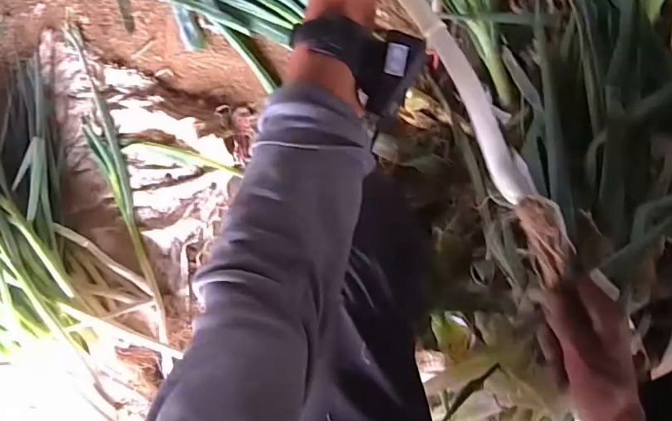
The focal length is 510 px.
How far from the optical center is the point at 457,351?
67.0cm

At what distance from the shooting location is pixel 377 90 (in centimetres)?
40.0

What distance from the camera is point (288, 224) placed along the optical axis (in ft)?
1.125

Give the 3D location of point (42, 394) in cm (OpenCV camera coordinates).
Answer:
(-55.7, 40.2, 87.5)

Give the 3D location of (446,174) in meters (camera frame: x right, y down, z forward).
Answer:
(0.173, -0.049, 0.788)

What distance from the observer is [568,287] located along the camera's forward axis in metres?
0.401

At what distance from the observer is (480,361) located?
64.3cm

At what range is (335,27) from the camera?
0.383 m

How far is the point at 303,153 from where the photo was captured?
0.357 m

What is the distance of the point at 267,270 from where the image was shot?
324mm

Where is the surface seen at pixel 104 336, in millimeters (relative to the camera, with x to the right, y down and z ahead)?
(-379, 228, 797)

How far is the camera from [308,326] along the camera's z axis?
0.318 m
